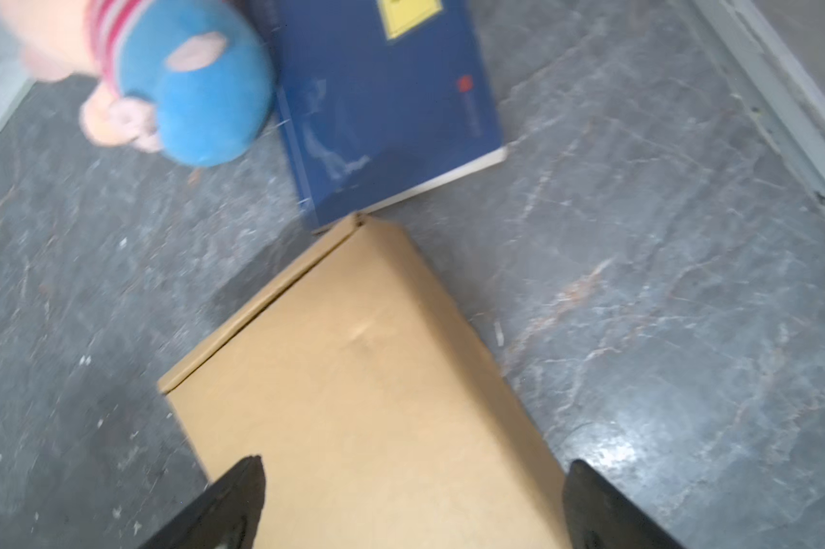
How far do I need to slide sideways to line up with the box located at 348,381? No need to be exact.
My estimate is 1 inch left.
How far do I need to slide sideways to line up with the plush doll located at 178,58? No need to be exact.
My estimate is 4 inches left.
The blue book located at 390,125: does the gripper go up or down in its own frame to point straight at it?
Shift up.
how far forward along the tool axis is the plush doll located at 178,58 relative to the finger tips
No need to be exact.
5 inches in the pointing direction.
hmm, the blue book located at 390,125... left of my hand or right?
The blue book located at 390,125? left.
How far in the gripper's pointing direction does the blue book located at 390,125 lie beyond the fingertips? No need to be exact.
6 inches more.
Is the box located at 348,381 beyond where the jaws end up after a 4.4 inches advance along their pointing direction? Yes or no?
No.
